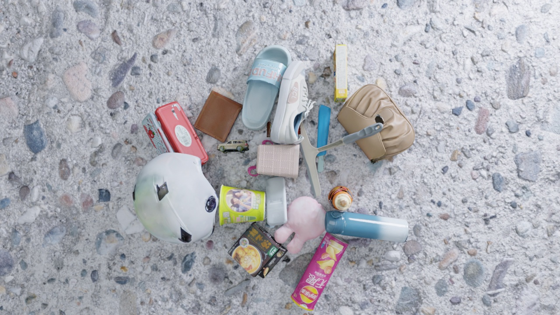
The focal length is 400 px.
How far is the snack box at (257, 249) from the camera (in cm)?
112.7
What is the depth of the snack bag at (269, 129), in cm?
112.0
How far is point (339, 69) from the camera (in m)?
1.063
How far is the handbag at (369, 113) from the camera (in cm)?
106.6
